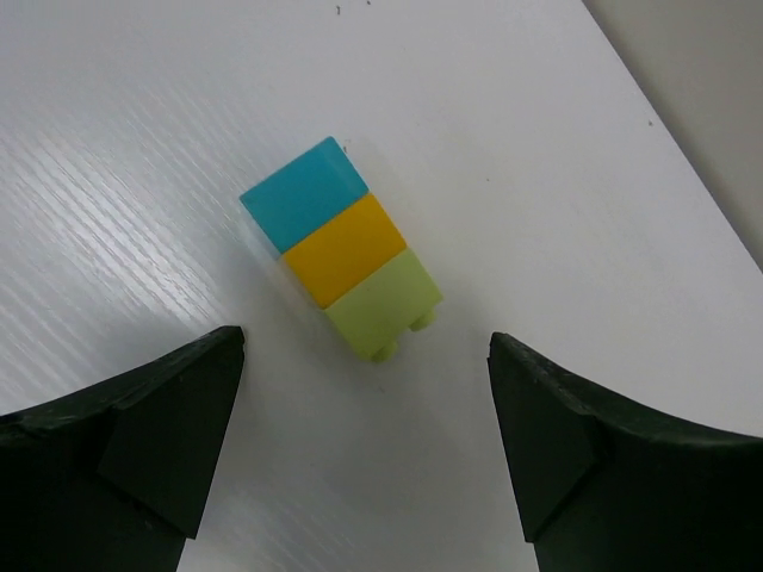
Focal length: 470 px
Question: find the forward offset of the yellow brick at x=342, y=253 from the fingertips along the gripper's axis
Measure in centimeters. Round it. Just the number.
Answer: 1

